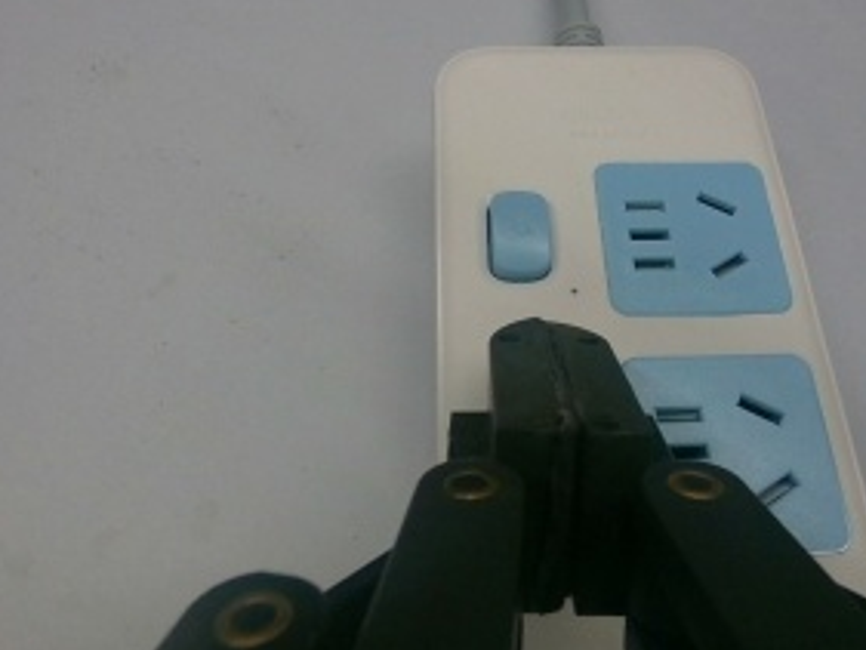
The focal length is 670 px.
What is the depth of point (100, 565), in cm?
12.7
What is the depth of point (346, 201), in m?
0.163
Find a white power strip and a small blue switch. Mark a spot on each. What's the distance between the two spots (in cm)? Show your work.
White power strip: at (617, 232), depth ≈ 12.7 cm
Small blue switch: at (519, 207), depth ≈ 12.7 cm
Offset in the image plane ≈ 1.9 cm
Depth offset = 12.7 - 12.7 = 0.0 cm
Distance = √(offset in the image plane² + depth offset²) = √(1.9² + 0.0²) = 1.9 cm
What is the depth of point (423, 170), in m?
0.168
